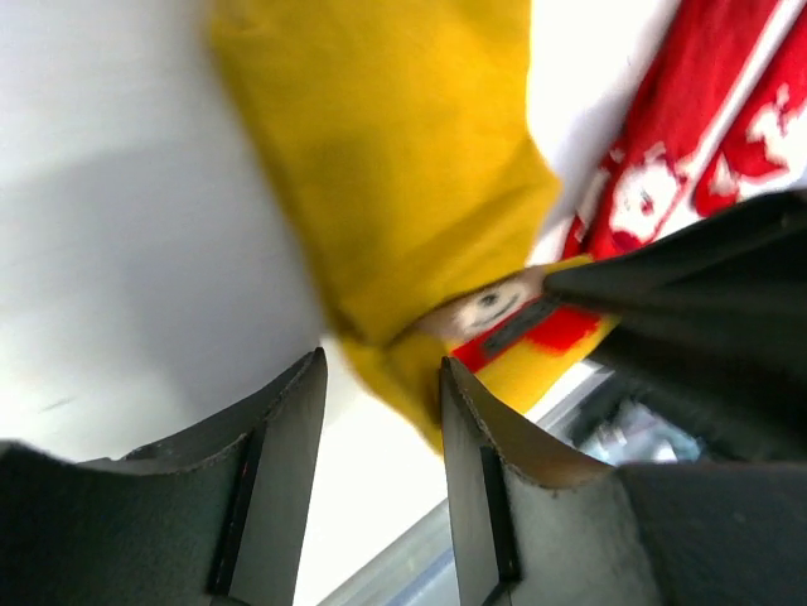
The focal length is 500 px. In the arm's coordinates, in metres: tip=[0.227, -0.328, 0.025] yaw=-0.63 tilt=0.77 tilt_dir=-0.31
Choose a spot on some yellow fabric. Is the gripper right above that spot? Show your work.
Yellow fabric: pixel (390, 190)
Going straight down, the gripper lands at: (365, 351)
Offset right in the picture ~ 0.011 m
Offset up in the picture ~ 0.050 m
Picture right, in the arm's axes = (cos(yaw), sin(yaw)) = (cos(-0.63), sin(-0.63)) = (0.808, -0.589)
Picture up, in the arm's axes = (-sin(yaw), cos(yaw)) = (0.589, 0.808)
Move = offset right * picture right + offset up * picture up = 0.011 * (0.808, -0.589) + 0.050 * (0.589, 0.808) = (0.038, 0.034) m
Goal = tip + move = (0.227, -0.328) + (0.038, 0.034) = (0.265, -0.294) m
Length of the move = sqrt(0.038**2 + 0.034**2) = 0.051 m
Lined up (within 0.02 m)? 0.051 >= 0.02, so no
